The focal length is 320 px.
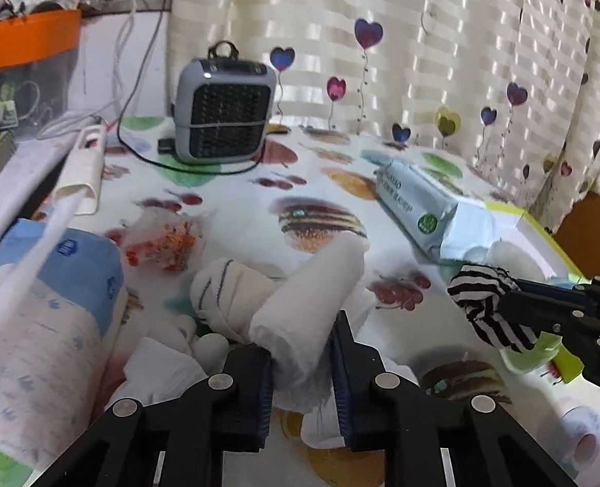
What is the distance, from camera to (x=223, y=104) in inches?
12.79

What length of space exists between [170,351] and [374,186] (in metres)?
0.364

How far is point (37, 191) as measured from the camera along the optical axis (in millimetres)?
310

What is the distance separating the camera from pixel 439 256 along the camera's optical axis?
28.9 cm

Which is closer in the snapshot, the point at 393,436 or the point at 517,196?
the point at 393,436

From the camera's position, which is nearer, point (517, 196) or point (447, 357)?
point (447, 357)

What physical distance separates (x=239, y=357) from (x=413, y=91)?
668 mm

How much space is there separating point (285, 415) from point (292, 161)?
0.348 m

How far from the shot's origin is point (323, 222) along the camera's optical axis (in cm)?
33.3

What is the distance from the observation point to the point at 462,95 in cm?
61.1

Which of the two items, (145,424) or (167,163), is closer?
(145,424)

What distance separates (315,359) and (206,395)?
3.9 centimetres

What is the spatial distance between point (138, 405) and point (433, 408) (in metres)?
0.075

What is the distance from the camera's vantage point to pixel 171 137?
426mm

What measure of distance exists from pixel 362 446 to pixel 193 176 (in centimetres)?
34.7

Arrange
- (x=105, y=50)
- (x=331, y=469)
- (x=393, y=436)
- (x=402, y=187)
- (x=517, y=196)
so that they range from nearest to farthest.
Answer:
(x=393, y=436), (x=331, y=469), (x=402, y=187), (x=105, y=50), (x=517, y=196)

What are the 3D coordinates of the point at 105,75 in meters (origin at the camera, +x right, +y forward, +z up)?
(-0.386, 0.474, 0.332)

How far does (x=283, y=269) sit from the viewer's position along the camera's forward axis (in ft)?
0.875

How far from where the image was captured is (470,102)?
61.0 cm

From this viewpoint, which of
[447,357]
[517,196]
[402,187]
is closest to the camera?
[447,357]

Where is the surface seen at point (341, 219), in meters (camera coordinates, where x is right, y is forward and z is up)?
(0.046, 0.345, 0.026)

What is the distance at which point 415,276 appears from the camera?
29.5cm

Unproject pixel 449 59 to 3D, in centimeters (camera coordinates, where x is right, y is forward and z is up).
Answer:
(32.9, 55.4, 40.5)
